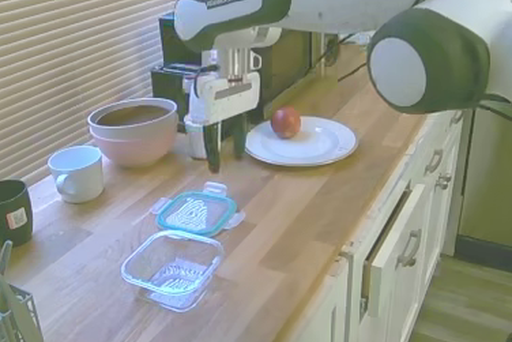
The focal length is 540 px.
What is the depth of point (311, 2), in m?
0.65
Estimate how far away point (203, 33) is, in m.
0.78
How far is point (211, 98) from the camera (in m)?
0.91
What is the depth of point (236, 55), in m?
0.93
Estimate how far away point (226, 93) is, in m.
0.96
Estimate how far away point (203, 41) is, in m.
0.79
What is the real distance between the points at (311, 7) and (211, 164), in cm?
40.2
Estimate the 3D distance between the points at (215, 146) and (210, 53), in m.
0.16
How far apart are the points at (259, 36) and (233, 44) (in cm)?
4.4
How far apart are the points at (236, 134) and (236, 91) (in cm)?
9.4
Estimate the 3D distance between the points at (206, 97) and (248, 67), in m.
0.11
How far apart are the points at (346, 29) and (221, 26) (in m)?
0.18
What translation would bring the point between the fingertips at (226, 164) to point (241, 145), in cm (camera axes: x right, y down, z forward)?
2.9, -3.6, 1.9
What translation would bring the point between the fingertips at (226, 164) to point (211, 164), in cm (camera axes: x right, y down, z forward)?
-2.7, -0.1, -4.4
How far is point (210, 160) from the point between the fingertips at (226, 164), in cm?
5.5
